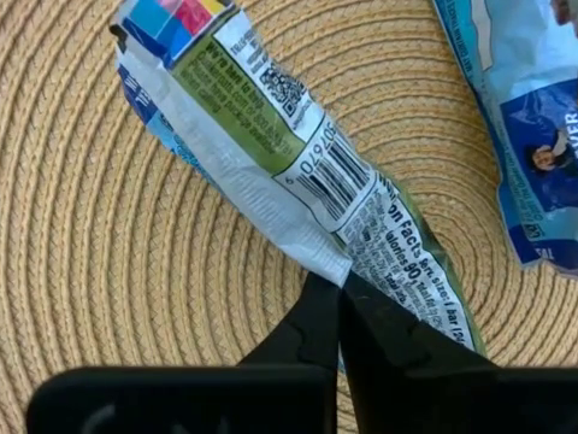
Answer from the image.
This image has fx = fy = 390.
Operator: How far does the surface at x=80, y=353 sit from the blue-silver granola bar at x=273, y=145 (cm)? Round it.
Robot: 8 cm
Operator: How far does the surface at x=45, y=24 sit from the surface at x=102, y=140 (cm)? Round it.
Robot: 3 cm
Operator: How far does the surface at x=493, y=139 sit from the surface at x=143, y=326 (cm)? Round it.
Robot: 11 cm
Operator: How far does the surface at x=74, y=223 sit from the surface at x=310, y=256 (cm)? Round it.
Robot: 7 cm
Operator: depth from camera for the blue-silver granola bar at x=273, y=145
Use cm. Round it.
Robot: 9 cm
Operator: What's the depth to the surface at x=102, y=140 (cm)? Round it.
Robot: 11 cm
